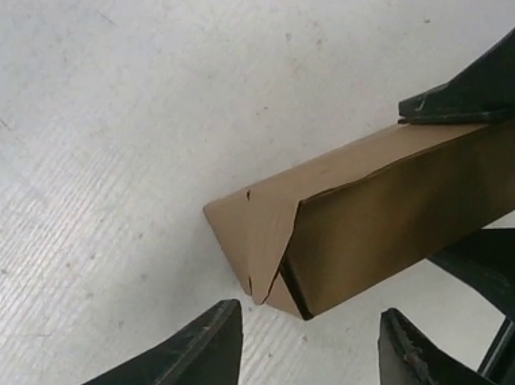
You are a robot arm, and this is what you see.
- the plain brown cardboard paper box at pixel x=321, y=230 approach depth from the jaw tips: 0.038 metres
